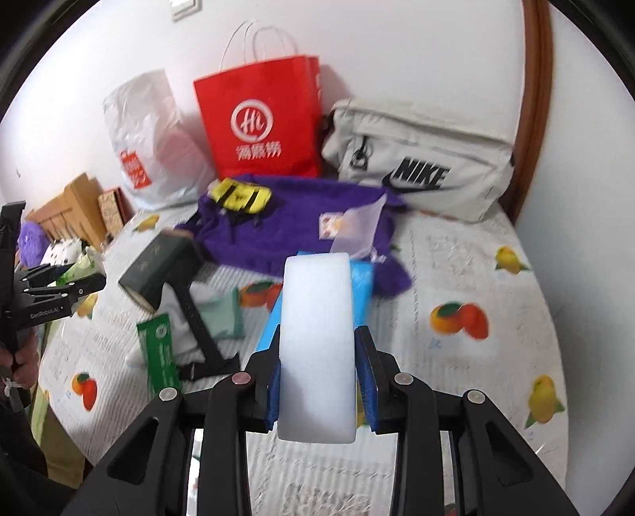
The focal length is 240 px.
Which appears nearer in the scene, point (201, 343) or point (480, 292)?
point (201, 343)

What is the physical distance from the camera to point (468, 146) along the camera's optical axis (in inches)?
12.67

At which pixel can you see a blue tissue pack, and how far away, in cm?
[361, 289], 23.4 cm

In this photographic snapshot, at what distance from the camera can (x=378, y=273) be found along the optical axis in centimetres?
28.0

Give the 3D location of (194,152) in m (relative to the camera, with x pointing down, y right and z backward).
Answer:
(-0.258, -0.281, -0.436)

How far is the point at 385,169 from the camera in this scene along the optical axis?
0.375m

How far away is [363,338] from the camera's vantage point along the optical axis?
98mm

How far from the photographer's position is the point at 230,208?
0.398 metres

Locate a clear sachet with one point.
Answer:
[353,226]

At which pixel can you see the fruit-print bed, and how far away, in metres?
(476, 270), 0.313 metres

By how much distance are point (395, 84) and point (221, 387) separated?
0.570 m

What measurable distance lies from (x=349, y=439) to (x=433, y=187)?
39.4cm

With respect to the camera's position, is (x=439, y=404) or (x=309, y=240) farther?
(x=309, y=240)

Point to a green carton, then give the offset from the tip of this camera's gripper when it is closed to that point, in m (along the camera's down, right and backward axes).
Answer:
[159,357], offset (0.067, -0.194, -0.100)

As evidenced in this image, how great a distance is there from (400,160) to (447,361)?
307 millimetres

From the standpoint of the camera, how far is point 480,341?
0.239 m

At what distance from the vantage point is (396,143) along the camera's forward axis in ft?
1.146

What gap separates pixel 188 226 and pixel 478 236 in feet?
1.678

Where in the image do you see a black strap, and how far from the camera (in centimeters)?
(203, 337), 25.9 centimeters

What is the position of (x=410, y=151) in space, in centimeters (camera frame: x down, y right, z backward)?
(-19.4, 14.3, -34.8)

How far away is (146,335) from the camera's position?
0.789 ft

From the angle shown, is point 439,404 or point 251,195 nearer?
point 439,404

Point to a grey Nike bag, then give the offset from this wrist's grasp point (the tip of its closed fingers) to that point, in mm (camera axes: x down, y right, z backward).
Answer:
(421, 159), offset (-217, 160, -218)
